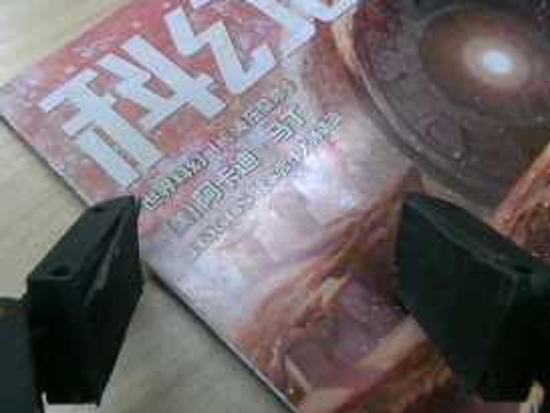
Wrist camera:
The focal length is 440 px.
Question: Tell me whether the spot at pixel <146, 397> is closer to the camera than the magazine @ <371, 121>.
Answer: yes

Question: In this picture, how far from the camera is the spot at pixel <506, 55>? Give it in cm.
Answer: Estimated at 14.9 centimeters.

Question: distance from camera to the spot at pixel <456, 180>? Give it in cm.
Answer: 11.6 centimeters.

Question: Depth-wise, which is further back, the spot at pixel <407, 325> or the spot at pixel <65, 307>?
Answer: That's the spot at pixel <407, 325>.

